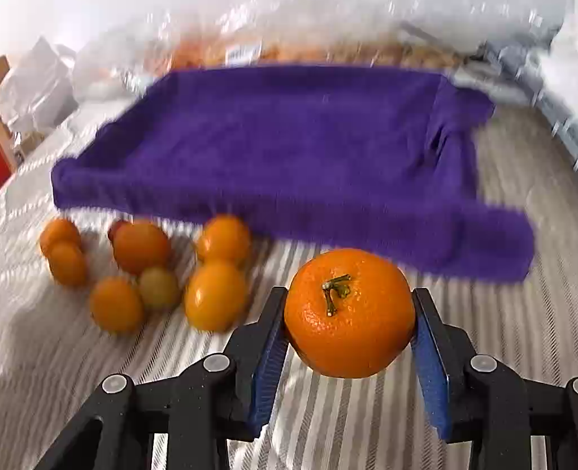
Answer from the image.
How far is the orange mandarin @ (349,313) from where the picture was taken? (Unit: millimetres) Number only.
95

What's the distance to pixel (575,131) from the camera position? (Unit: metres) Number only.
0.197

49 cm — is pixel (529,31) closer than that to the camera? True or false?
True.

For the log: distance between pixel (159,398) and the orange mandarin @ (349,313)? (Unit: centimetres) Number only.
5.6

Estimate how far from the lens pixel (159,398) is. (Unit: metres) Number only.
0.076

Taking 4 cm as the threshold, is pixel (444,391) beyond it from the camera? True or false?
True.

